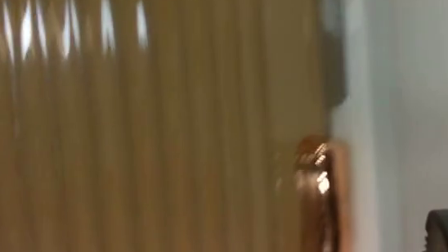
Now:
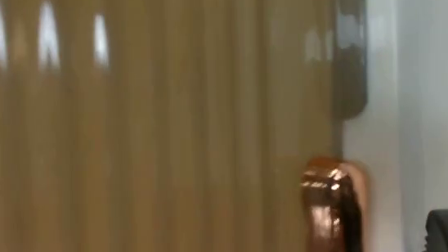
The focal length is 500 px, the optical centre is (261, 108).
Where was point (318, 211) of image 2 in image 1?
[308, 178]
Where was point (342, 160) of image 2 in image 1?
[327, 139]
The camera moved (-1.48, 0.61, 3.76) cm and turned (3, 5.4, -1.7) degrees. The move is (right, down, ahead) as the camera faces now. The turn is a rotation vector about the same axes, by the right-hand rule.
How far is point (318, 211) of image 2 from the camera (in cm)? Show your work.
In image 1: (308, 178)
Lens distortion: small
Without the rotation = (308, 178) rotated by (-3, -5.4, 1.7) degrees = (258, 205)
Parallax in x = 258 - 318 = -60 px
Pixels from centre = 258 - 261 = -3 px
Depth = (focal length * move right - pixels from centre * move ahead) / parallax = (500 * (-1.48) - (-3) * 3.76) / (-60) = (-740 - (-11.28)) / (-60) = -728.72 / (-60) = 12.1 cm
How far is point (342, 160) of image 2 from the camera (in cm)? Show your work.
In image 1: (327, 139)
Lens distortion: small
Without the rotation = (327, 139) rotated by (-3, -5.4, 1.7) degrees = (278, 166)
Parallax in x = 278 - 342 = -64 px
Pixels from centre = 278 - 261 = 17 px
Depth = (focal length * move right - pixels from centre * move ahead) / parallax = (500 * (-1.48) - 17 * 3.76) / (-64) = (-740 - 63.92) / (-64) = -803.92 / (-64) = 12.6 cm
